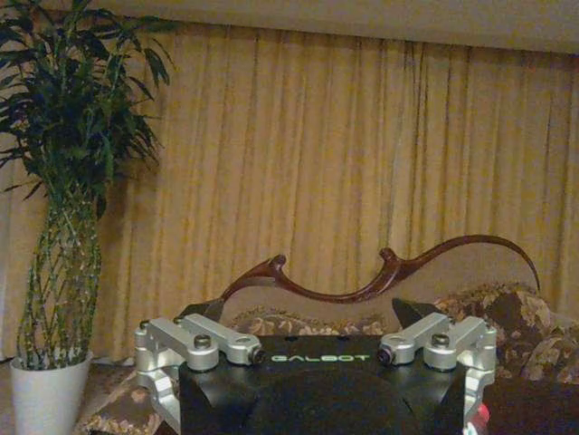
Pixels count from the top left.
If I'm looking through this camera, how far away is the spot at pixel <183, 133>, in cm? 233.8cm
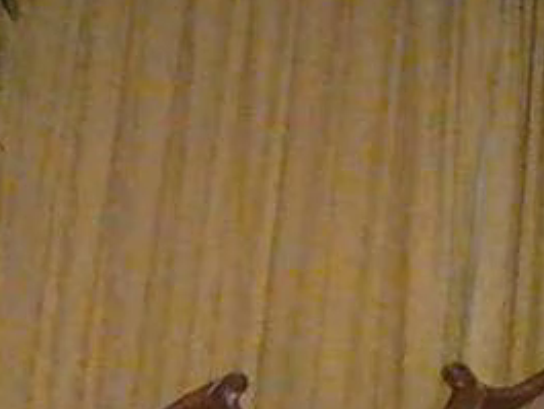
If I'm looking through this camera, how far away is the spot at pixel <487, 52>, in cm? 264.5cm
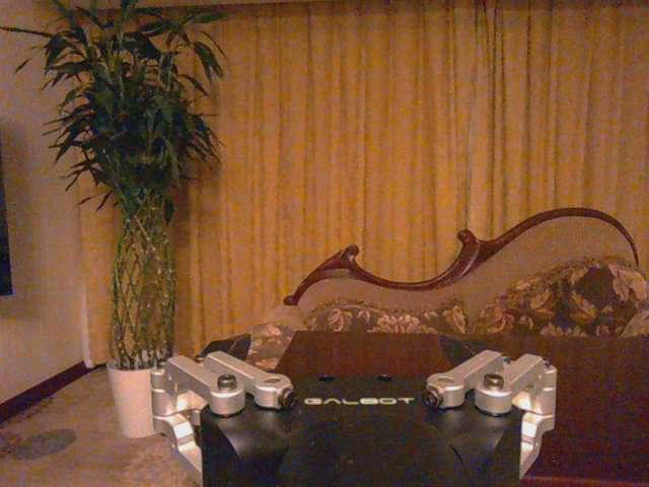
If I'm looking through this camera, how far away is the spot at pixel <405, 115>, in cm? 241.2cm
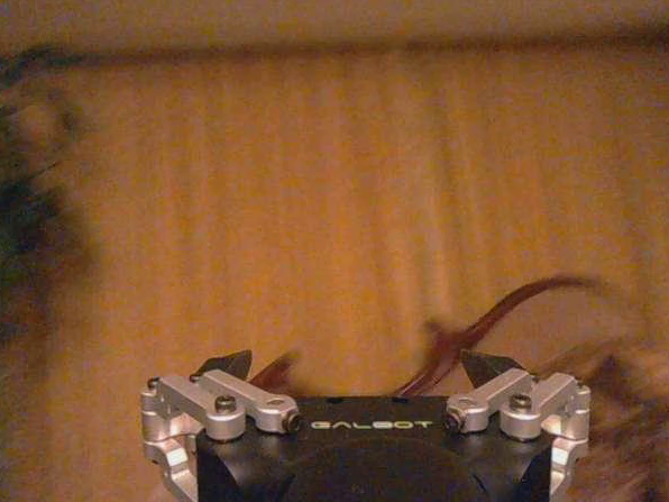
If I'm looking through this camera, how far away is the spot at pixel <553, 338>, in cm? 121.3cm
